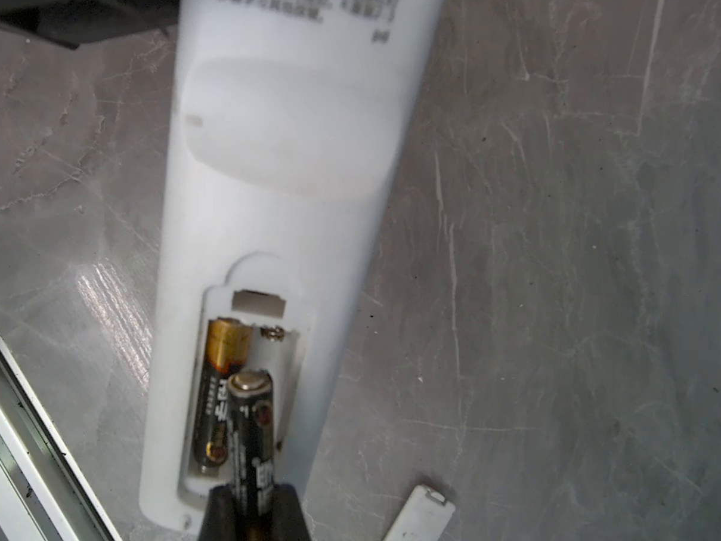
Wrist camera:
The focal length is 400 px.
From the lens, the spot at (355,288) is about 0.094 meters away.
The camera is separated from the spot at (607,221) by 0.273 meters.
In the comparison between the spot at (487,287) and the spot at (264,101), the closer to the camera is the spot at (264,101).
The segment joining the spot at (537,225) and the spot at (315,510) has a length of 0.203 meters.
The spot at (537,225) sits 0.266 meters from the camera.
